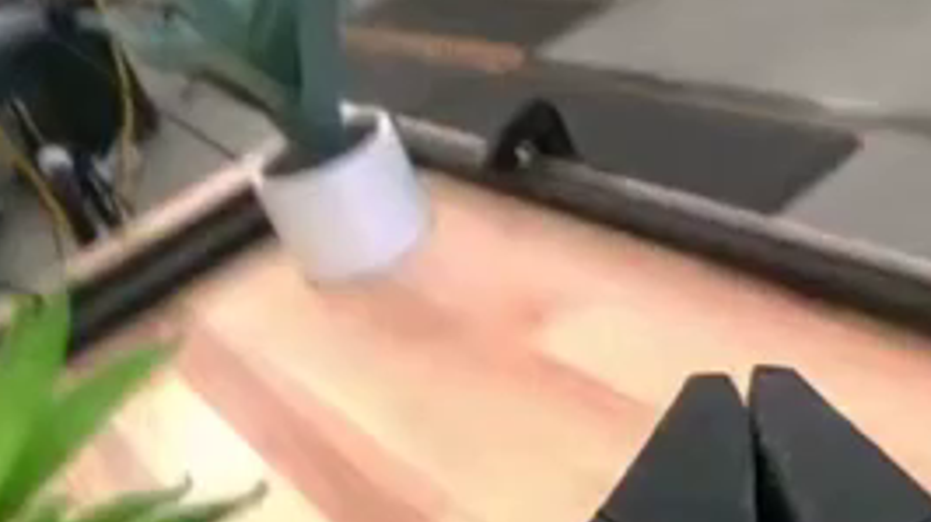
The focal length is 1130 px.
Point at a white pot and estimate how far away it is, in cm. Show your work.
Pixel: (344, 208)
Endpoints: (281, 234), (412, 168)
Apparent size = √((412 − 281)² + (234 − 168)²) = 147 px
True size ≈ 9.3 cm
Distance from the camera = focal length × true size ÷ apparent size = 1130 × 9.3 ÷ 147 = 71.5 cm
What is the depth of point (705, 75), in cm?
324.6
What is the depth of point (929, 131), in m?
2.57
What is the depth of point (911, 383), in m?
0.47
